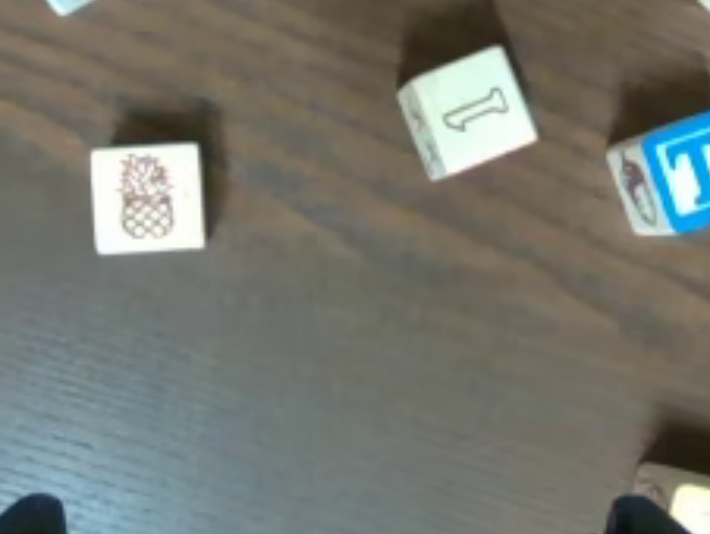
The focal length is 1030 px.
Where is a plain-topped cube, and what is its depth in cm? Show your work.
Location: (460, 102)
Edge pixels: (411, 134), (520, 92)
Span in the image = sqrt((520 - 411)^2 + (134 - 92)^2) = 117 px
Real span: about 3.4 cm
Distance from the camera = focal length * real span / span in the image = 1030 * 3.4 / 117 = 29.9 cm
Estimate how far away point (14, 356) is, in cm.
31.4
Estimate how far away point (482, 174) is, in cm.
32.8
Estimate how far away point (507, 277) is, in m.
0.33
